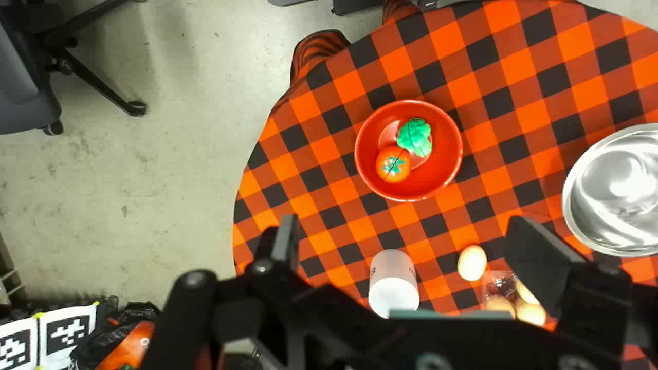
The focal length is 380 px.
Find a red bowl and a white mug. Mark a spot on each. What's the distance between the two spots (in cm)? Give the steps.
Red bowl: at (442, 170), depth ≈ 61.9 cm
White mug: at (393, 270), depth ≈ 64.7 cm
Gap in the image plane ≈ 18.6 cm
Depth gap = 64.7 - 61.9 = 2.8 cm
Distance = √(gap in the image plane² + depth gap²) = √(18.6² + 2.8²) = 18.8 cm
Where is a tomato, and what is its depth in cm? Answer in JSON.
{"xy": [394, 163], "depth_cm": 63.1}
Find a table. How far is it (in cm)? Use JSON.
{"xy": [329, 200], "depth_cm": 70.9}
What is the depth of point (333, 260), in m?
0.751
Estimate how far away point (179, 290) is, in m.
0.103
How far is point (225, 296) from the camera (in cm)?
10.9
